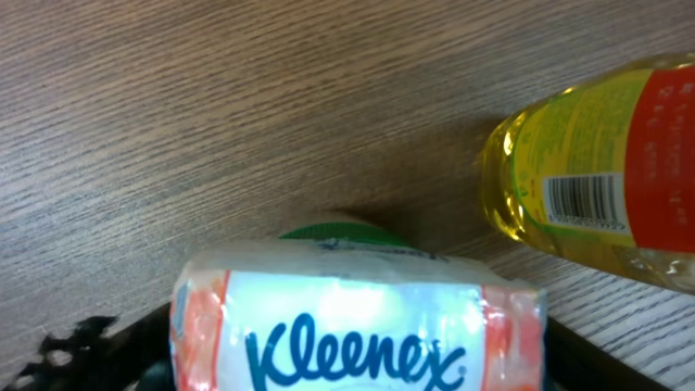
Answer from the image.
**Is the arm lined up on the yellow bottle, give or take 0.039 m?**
no

